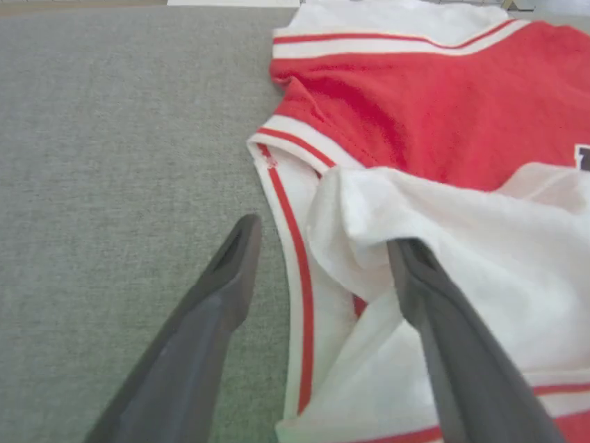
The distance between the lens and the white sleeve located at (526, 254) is 11.3 centimeters.
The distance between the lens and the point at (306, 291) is 12.8 centimeters.
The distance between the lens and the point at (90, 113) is 17.0 centimeters.
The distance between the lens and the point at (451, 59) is 17.7 centimeters.
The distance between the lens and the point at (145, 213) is 14.4 centimeters.
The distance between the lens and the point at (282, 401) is 11.4 centimeters.
